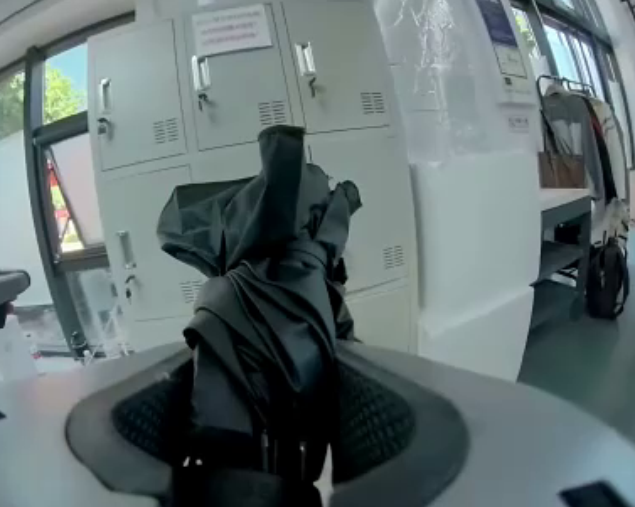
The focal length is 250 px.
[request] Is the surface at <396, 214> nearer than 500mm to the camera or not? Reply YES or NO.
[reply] NO
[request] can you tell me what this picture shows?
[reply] a wrist camera view of a dark folded fabric item between black gripper fingers, with grey metal cabinets behind it and clothes hanging on a rack to the right.
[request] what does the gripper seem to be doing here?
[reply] it seems to be handling a bundle of dark folded fabric that looks like an umbrella.
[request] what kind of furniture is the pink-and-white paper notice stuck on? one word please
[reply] lockers
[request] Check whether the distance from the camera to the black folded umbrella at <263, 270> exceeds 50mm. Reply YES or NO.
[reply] YES
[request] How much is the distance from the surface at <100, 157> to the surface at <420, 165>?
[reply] 958mm
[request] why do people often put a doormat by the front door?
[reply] so people can wipe their shoes and keep dirt from getting inside.
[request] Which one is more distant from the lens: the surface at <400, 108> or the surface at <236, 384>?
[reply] the surface at <400, 108>
